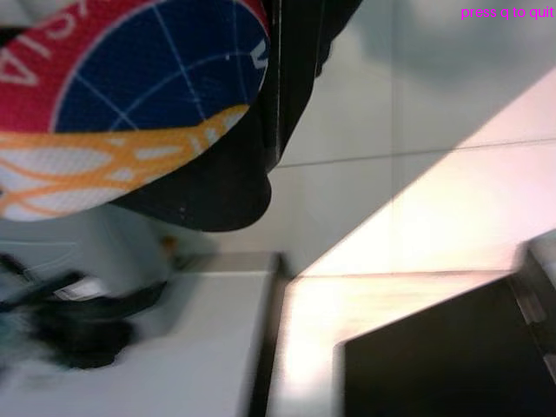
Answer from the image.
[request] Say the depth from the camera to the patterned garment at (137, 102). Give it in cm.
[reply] That's 6.2 cm.
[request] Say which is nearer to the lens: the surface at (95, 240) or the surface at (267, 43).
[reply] The surface at (267, 43).
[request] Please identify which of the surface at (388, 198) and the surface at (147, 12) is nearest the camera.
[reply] The surface at (147, 12) is nearer.
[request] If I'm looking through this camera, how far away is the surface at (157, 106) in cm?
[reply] Around 6.5 cm.
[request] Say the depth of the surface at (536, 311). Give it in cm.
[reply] 100.6 cm from the camera.
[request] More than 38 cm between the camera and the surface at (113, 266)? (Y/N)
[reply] Y
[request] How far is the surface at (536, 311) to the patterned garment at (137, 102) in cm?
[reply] About 125.8 cm.
